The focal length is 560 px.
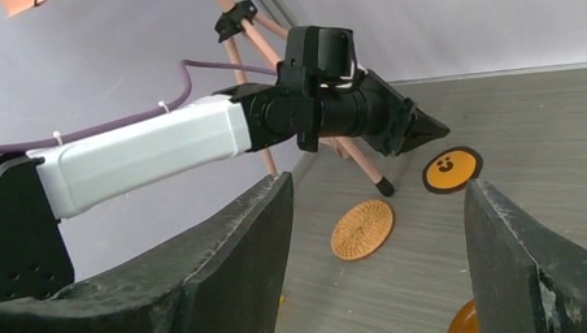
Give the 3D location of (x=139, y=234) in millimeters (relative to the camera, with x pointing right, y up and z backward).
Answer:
(-230, -102, -916)

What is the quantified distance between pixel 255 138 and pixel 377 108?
163 millimetres

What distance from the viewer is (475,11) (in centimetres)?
78.0

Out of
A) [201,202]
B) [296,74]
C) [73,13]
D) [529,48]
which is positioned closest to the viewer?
[296,74]

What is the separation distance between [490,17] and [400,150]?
0.270 metres

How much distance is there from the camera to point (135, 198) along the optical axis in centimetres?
90.8

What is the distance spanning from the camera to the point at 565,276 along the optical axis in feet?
0.251

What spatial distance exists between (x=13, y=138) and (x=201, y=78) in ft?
0.941

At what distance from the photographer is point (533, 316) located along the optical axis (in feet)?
0.252

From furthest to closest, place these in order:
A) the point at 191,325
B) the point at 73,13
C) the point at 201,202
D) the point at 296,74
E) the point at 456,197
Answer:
the point at 201,202 → the point at 73,13 → the point at 456,197 → the point at 296,74 → the point at 191,325

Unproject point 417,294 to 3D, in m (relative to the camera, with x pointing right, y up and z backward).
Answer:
(0.143, -0.146, -0.638)

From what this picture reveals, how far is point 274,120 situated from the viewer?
1.832 feet

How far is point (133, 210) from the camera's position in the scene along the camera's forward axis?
906 mm

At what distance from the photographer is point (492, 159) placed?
2.316 feet

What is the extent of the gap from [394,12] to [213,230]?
0.839 m

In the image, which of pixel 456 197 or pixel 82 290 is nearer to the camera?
pixel 82 290

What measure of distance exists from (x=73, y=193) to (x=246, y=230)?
412mm

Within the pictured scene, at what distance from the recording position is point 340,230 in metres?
0.798

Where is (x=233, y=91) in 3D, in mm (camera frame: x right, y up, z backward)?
(-58, 75, -574)

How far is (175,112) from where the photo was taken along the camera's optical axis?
531 millimetres

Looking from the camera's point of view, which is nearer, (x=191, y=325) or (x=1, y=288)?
(x=191, y=325)

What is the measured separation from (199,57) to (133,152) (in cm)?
48.4
